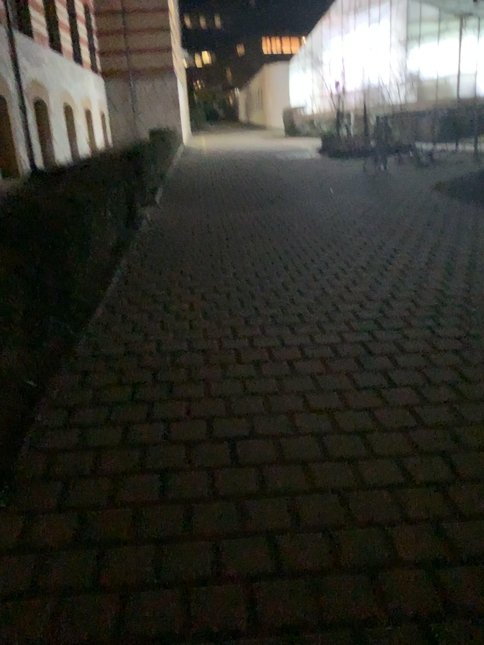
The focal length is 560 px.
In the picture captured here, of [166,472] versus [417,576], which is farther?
[166,472]

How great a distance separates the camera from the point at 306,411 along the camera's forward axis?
2.77 m

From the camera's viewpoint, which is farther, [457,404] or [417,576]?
[457,404]

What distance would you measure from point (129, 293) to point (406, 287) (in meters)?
2.28

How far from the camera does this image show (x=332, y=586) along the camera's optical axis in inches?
70.2

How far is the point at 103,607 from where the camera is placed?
1.72 m

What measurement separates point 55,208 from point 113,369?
4.84 feet

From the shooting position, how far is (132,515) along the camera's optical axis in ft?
6.92

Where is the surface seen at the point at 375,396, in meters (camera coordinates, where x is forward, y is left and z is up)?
(2.89, -0.69, -0.38)

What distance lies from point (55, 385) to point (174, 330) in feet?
3.30

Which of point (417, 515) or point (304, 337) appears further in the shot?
point (304, 337)

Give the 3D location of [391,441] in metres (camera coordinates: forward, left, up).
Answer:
(2.51, -0.67, -0.53)

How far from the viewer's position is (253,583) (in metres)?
1.80

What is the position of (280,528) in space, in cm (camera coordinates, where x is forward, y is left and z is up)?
(203, -14, -74)

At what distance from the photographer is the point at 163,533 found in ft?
6.61

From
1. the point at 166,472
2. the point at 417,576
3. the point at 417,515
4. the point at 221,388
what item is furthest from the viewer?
the point at 221,388

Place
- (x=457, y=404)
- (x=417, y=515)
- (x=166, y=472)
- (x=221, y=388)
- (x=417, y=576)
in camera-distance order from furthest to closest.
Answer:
(x=221, y=388) → (x=457, y=404) → (x=166, y=472) → (x=417, y=515) → (x=417, y=576)

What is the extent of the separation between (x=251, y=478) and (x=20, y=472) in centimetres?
97

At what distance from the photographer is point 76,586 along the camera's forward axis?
1805 mm

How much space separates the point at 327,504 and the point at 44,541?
104cm

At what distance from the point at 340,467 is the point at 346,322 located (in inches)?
65.7

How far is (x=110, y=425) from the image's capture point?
2703 millimetres

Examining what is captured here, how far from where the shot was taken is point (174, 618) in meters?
1.68
